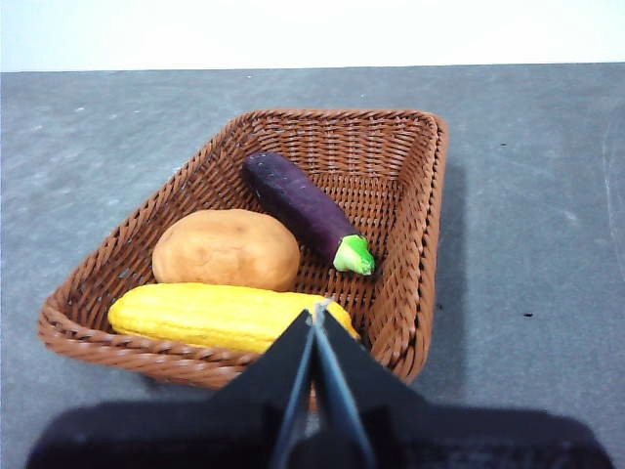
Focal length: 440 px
Operator: If you measured from the camera, would the surface at (364,404) or the surface at (317,190) be closer? Reply in plain English.
Robot: The surface at (364,404) sits closer.
Operator: If you measured from the camera, would the surface at (547,60) or the surface at (135,273) be closer? Reply in plain English.
Robot: The surface at (135,273) sits closer.
Operator: If you measured from the camera, would the surface at (393,167) or the surface at (608,74) be closer? Reply in plain English.
Robot: The surface at (393,167) sits closer.
Operator: Please report the distance between the lens and the surface at (314,103). (Unit: inches) Reply in plain English.
Robot: Roughly 24 inches.
Operator: If you measured straight from the surface at (314,103) to the surface at (547,60) with a ruler, what would you get in inches? Reply in plain English.
Robot: I'd say 14 inches.
